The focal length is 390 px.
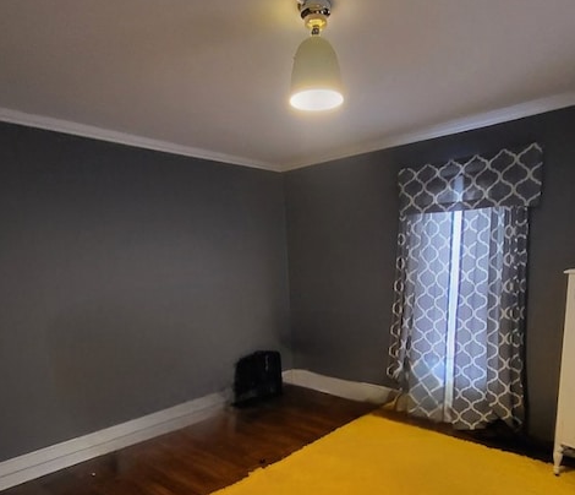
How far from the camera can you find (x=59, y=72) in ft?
6.57

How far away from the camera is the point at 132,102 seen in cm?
236

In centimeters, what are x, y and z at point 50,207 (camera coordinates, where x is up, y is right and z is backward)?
(24, -149, -260)

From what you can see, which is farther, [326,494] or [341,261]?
[341,261]

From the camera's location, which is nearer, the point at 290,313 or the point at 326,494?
the point at 326,494

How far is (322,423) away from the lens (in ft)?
9.61

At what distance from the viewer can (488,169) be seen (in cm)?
261

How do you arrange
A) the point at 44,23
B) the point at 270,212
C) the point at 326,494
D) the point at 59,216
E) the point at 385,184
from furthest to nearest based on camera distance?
the point at 270,212 > the point at 385,184 > the point at 59,216 > the point at 326,494 > the point at 44,23

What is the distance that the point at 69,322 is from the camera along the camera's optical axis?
2627mm

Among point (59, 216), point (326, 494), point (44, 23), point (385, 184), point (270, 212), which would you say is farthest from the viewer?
point (270, 212)

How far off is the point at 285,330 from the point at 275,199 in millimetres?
1313

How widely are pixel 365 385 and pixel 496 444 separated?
1.15 m

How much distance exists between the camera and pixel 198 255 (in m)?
3.33

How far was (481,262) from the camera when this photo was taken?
8.64ft

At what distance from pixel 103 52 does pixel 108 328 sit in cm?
178

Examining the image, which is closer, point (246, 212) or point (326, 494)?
point (326, 494)

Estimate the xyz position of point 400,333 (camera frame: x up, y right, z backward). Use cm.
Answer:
(-70, 91, -305)

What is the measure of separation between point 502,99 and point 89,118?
255 centimetres

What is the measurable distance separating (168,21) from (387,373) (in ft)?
9.19

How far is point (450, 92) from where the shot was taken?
2.26 metres

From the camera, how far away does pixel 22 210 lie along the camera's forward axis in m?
2.50

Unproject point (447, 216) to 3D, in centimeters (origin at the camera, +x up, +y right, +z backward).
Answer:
(22, 117, -282)

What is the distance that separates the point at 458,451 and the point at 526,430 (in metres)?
0.53
